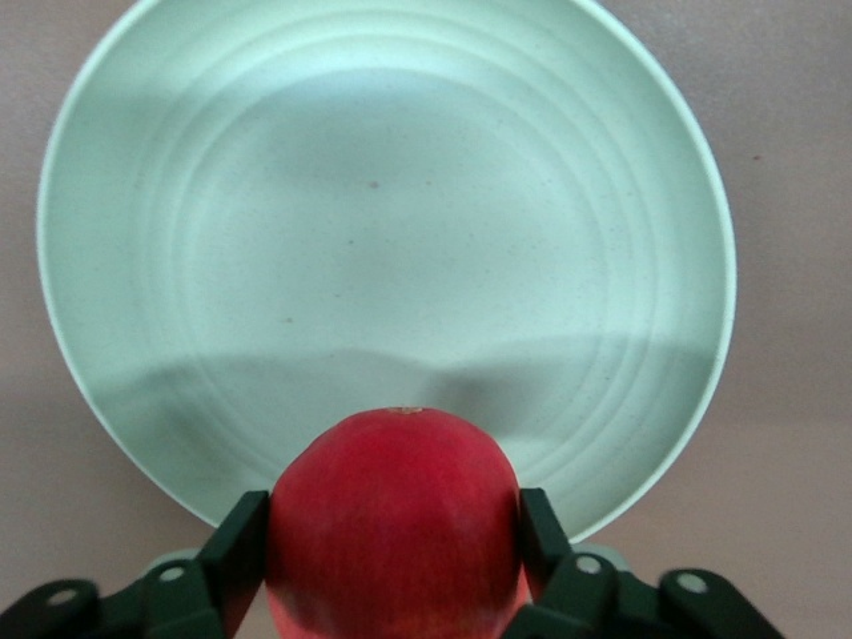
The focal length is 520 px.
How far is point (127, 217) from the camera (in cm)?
17.7
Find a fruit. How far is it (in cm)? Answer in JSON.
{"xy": [394, 514], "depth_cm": 12.4}
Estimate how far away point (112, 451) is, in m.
0.235
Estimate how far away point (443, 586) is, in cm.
11.9
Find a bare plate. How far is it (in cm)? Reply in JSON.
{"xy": [386, 226], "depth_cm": 17.8}
